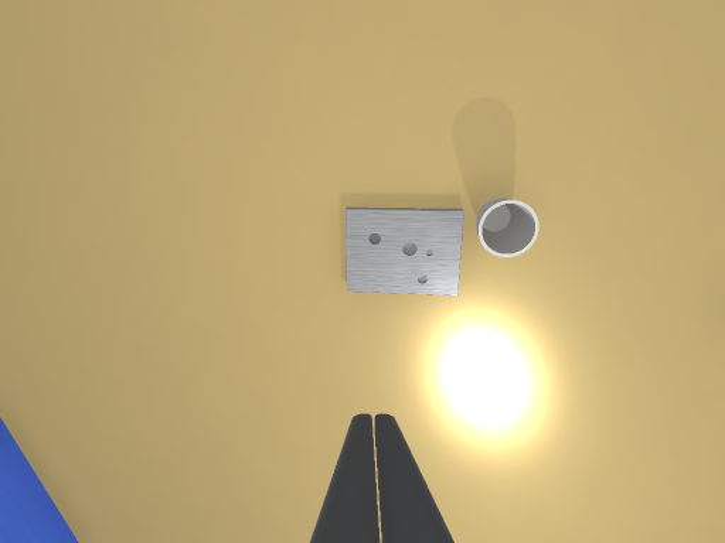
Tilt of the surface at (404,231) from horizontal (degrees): 0
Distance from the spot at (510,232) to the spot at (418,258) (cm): 9.0
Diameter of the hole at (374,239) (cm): 1.2
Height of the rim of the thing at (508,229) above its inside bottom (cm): 5.9
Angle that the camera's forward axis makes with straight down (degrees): 19
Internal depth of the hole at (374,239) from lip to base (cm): 1.0
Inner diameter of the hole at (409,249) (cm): 1.4
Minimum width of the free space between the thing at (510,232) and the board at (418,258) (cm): 1.2
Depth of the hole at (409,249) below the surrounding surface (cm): 0.7
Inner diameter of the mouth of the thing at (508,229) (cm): 4.3
